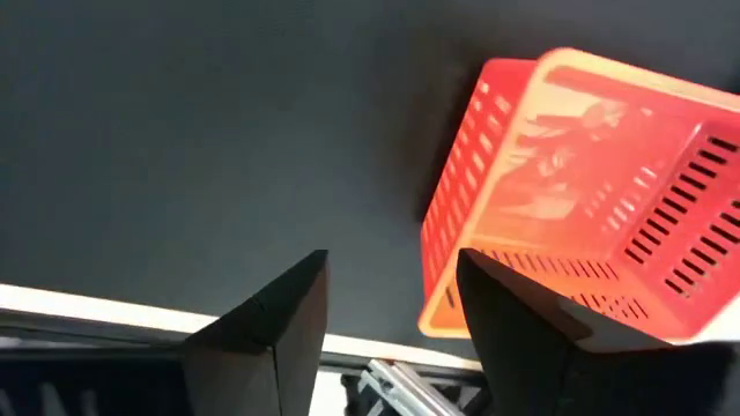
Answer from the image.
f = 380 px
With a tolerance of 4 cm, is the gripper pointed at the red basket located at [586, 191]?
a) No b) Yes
a) No
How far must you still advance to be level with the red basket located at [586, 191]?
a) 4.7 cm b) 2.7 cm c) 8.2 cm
c) 8.2 cm
